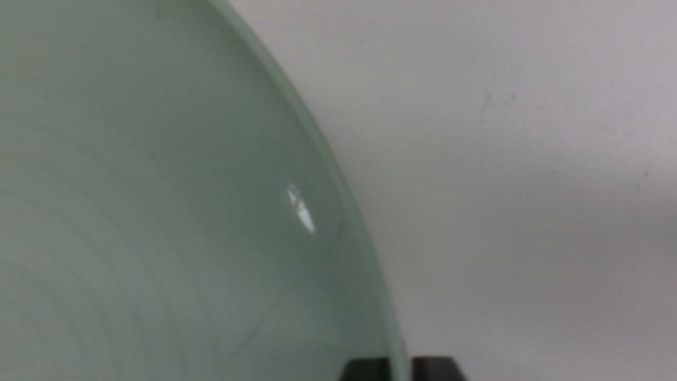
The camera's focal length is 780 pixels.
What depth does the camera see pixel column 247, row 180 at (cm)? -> About 13.6 cm
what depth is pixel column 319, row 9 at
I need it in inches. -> About 6.3 in
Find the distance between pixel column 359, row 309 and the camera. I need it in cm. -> About 14.3 cm
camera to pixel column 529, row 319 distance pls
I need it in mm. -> About 149 mm
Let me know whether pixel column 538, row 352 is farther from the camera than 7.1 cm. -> Yes
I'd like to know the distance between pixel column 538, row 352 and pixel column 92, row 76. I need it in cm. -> About 9.7 cm
